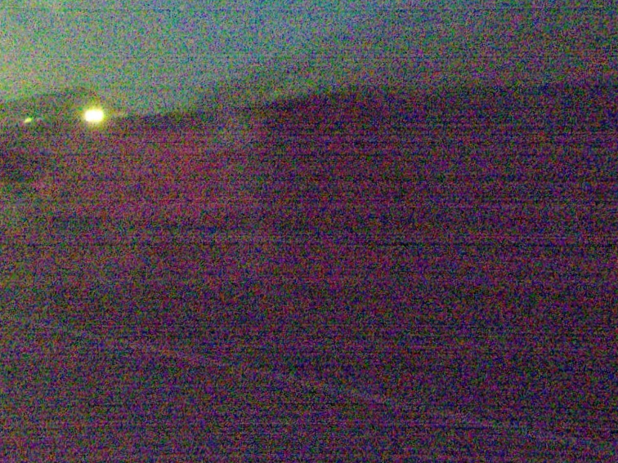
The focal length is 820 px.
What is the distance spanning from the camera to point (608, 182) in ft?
21.6

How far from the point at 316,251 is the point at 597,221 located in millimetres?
2315

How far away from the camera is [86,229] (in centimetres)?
1121

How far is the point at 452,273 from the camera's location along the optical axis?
622 centimetres

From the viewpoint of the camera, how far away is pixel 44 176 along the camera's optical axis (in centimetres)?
1174

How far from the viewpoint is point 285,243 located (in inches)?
330

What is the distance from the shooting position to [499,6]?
114 feet

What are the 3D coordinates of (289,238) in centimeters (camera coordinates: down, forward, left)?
(7, 868, 21)

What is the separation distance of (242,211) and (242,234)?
0.87 feet

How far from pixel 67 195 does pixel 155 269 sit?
2.16m

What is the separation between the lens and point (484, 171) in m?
7.28

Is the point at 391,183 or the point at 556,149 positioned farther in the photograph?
the point at 391,183

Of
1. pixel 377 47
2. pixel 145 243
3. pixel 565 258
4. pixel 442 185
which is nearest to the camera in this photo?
pixel 565 258

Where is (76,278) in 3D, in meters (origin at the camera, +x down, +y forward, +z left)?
(0.60, 10.75, 3.06)

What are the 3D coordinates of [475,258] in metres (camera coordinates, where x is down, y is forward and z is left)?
(0.19, 6.14, -1.23)

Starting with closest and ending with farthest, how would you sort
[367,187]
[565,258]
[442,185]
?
[565,258]
[442,185]
[367,187]

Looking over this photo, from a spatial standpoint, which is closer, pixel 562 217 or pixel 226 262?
pixel 562 217

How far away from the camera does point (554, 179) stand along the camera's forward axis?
684cm

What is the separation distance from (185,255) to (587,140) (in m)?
3.99

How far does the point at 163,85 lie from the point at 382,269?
453 centimetres

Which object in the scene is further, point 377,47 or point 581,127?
point 377,47

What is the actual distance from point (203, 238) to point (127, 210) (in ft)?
7.66

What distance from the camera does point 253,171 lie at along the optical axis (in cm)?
907
